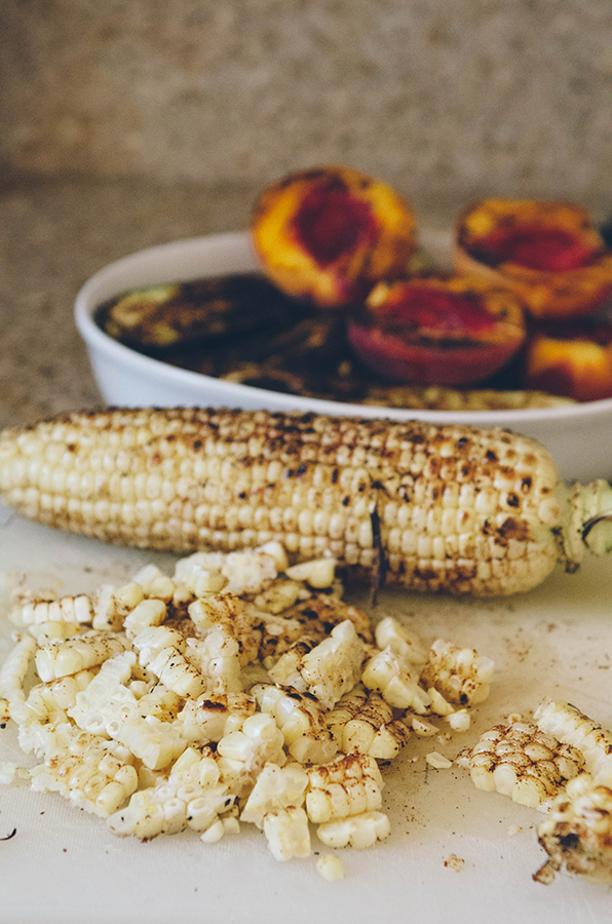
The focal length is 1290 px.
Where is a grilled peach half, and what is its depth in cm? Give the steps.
Location: (437, 330)
Edges: (347, 332), (524, 325)
Size in the image = √((524 - 347)² + (332 - 325)²) = 177 px
Physical size ≈ 6.5 cm
Depth = focal length × physical size / size in the image = 1290 × 6.5 / 177 = 47.4 cm
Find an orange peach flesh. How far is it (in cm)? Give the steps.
Location: (331, 235)
Edges: (253, 235), (413, 235)
Size in the image = 413 - 253 = 160 px
Physical size ≈ 6.4 cm
Depth = focal length × physical size / size in the image = 1290 × 6.4 / 160 = 51.6 cm
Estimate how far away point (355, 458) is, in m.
0.404
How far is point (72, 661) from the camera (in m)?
0.364
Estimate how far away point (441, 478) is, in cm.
39.9
